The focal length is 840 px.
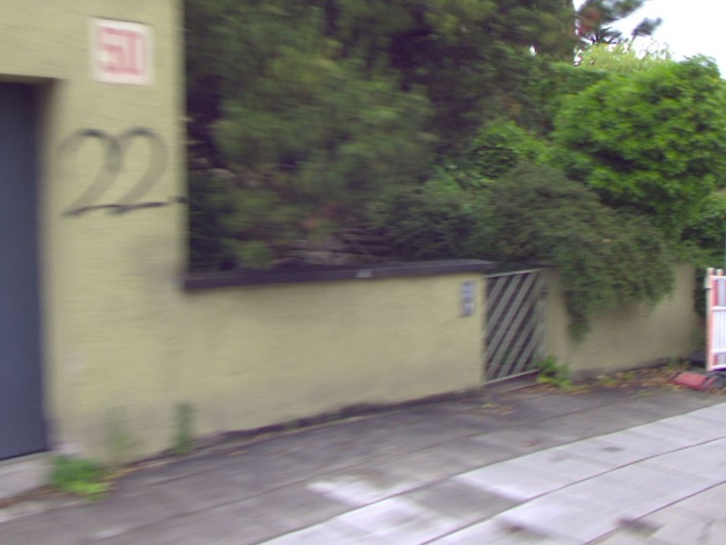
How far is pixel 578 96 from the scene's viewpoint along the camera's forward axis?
9.02m

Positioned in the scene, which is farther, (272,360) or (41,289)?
(272,360)

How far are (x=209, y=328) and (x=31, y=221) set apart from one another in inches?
50.2

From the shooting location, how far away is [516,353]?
344 inches

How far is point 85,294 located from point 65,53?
1302mm

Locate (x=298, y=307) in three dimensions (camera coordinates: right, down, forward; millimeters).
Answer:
(-455, 230, 5805)

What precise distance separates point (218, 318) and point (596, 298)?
3.93 m

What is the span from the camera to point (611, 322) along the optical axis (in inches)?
344

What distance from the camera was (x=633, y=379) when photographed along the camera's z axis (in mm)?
8478

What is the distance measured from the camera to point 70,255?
4.63m

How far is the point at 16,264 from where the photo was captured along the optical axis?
4659 millimetres

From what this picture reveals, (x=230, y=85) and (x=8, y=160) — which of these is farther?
(x=230, y=85)

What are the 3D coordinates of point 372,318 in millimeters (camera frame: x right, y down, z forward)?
(61, 328, 6323)

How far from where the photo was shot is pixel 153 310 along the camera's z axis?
499 cm

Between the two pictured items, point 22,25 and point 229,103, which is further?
point 229,103

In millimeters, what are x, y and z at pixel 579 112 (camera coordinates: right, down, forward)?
(2223, -1609, 8978)

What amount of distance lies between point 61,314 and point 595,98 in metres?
6.17

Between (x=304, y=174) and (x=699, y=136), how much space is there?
499 centimetres

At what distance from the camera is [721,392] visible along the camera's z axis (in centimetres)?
805

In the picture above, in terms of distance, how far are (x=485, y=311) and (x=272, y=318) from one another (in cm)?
248

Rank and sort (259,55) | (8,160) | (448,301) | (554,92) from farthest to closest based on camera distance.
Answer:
(554,92) → (448,301) → (259,55) → (8,160)

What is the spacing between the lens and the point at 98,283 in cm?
474

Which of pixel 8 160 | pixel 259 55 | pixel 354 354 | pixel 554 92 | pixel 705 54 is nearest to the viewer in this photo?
pixel 8 160
